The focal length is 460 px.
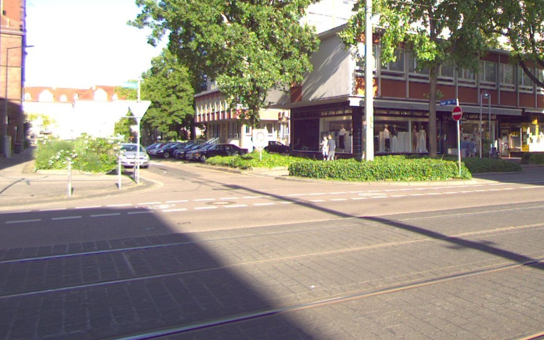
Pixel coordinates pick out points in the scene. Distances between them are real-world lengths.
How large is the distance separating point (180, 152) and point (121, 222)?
33841mm

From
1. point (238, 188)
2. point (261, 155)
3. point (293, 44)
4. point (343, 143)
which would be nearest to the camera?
point (238, 188)

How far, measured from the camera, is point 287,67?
95.7 feet

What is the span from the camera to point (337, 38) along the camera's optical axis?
27104 millimetres

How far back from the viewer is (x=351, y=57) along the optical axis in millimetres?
26380

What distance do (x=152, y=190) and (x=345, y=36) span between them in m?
12.4

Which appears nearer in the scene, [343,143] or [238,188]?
[238,188]

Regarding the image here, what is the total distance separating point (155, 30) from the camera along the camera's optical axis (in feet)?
98.3

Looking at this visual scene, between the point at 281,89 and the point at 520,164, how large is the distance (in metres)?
17.3

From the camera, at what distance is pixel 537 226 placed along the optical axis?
306 inches

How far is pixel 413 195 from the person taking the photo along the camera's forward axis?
1337cm

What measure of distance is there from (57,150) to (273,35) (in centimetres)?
1301

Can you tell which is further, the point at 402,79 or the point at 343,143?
the point at 343,143

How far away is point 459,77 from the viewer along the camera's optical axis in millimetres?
32240

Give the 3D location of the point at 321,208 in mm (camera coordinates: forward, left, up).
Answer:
(11030, -1175, -885)

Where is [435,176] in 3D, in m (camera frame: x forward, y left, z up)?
(18.31, -6.70, -0.29)

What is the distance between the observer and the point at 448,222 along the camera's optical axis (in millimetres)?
8359

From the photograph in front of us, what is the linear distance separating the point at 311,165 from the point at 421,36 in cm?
817

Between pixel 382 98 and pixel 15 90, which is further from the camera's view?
pixel 15 90

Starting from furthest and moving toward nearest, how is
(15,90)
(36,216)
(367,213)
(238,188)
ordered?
(15,90)
(238,188)
(36,216)
(367,213)

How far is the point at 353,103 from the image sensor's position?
29.3m

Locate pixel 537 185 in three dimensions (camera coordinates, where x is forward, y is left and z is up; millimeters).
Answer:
(14881, -9124, -571)

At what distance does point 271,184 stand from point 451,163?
752cm
